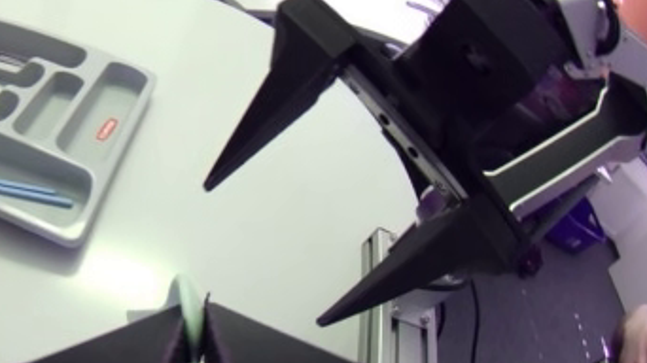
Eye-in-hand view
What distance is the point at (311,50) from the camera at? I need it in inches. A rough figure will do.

7 in

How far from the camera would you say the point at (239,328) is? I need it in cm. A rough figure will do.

8 cm

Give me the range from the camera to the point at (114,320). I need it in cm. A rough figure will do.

32 cm

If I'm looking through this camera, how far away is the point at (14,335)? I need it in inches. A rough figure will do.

10 in

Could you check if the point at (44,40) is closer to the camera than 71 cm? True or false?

True

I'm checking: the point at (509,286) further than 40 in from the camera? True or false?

True

